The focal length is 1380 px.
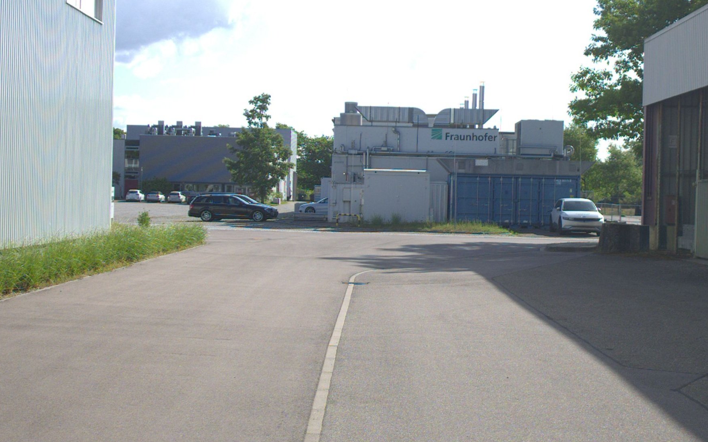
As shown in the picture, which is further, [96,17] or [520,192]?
[520,192]

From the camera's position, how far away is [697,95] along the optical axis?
36.8 m

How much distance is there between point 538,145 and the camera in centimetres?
7097

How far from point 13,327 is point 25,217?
13494 millimetres

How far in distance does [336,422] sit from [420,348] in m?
4.35

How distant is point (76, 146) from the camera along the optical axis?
104 ft

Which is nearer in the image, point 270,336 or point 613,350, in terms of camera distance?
point 613,350

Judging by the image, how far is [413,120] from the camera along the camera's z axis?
77732mm

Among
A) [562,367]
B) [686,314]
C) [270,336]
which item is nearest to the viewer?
[562,367]

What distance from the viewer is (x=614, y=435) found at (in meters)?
8.74

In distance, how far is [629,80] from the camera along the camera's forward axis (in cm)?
4711

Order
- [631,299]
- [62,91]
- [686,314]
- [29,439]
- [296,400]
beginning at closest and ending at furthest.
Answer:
[29,439], [296,400], [686,314], [631,299], [62,91]

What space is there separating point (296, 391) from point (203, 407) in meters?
1.20

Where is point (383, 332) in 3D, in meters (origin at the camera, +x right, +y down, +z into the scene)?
(0.33, 1.25, 15.57)

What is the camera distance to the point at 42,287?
18680 mm

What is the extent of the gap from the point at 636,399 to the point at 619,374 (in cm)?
137

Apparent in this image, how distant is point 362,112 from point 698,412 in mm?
66334

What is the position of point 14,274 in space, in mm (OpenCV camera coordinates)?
(-4236, 667, 17211)

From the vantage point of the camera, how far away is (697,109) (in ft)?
121

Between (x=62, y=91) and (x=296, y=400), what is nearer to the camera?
(x=296, y=400)

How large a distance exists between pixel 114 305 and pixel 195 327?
9.08 ft

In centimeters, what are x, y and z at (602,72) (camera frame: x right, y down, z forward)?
(852, -506, 4729)

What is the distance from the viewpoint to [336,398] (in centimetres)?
1063
